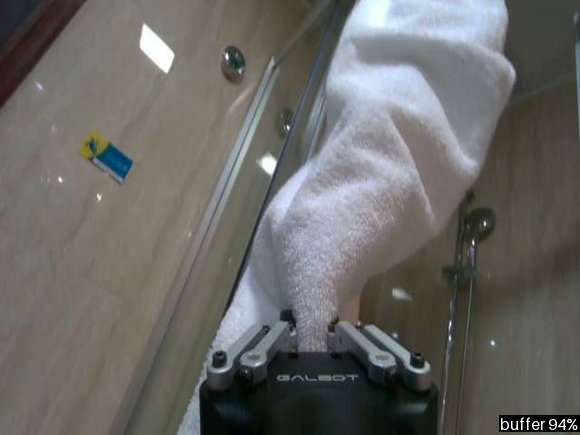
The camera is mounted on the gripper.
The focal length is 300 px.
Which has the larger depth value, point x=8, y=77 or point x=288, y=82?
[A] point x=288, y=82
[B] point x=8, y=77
[A] point x=288, y=82
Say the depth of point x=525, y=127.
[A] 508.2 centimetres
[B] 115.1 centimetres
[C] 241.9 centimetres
[B] 115.1 centimetres
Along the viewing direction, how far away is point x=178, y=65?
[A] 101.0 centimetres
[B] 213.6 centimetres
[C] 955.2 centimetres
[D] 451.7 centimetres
[A] 101.0 centimetres
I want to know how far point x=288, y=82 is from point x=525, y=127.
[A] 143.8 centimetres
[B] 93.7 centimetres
[B] 93.7 centimetres
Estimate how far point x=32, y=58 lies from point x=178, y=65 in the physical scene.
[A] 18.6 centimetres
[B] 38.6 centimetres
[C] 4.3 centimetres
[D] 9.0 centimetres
[B] 38.6 centimetres
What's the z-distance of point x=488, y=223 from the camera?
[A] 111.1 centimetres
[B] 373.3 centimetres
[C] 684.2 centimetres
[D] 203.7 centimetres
[A] 111.1 centimetres
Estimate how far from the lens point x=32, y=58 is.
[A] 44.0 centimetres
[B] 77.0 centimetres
[B] 77.0 centimetres
